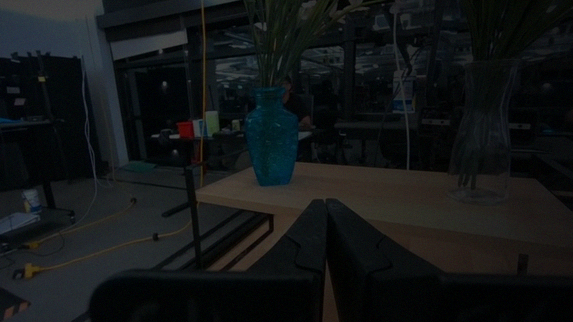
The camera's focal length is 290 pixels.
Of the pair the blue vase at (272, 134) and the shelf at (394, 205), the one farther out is the blue vase.
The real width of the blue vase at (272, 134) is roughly 6.8 cm.
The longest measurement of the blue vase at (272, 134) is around 12.8 cm.
